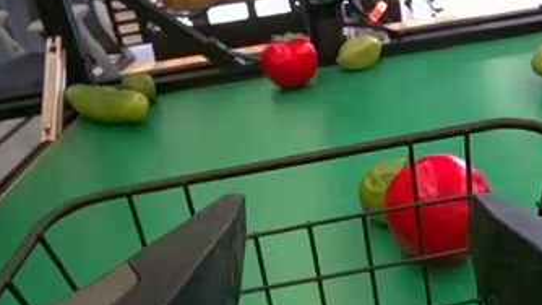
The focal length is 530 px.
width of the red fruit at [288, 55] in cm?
~6.9 cm
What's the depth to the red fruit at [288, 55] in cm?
~65.2 cm
